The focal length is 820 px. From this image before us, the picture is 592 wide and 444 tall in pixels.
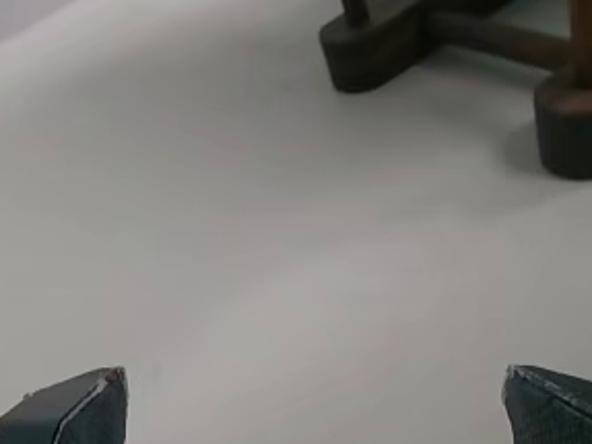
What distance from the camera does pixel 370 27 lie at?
0.885ft

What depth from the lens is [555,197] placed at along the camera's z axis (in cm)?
20.3

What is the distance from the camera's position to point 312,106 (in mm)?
278

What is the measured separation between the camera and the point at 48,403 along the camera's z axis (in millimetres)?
82

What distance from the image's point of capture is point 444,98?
0.257m

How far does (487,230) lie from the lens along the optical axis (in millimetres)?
200

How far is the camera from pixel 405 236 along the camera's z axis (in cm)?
20.6

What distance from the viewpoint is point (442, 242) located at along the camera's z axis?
0.200 meters

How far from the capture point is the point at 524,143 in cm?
22.4
